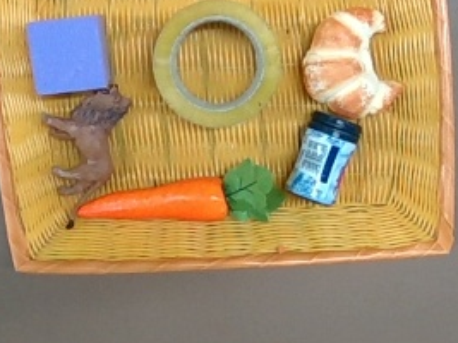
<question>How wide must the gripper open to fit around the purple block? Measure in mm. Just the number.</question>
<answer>63</answer>
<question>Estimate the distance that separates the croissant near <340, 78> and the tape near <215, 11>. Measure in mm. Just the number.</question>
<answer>127</answer>
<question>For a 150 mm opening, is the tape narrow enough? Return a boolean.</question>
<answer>true</answer>
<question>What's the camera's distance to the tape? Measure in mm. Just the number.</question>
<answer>595</answer>
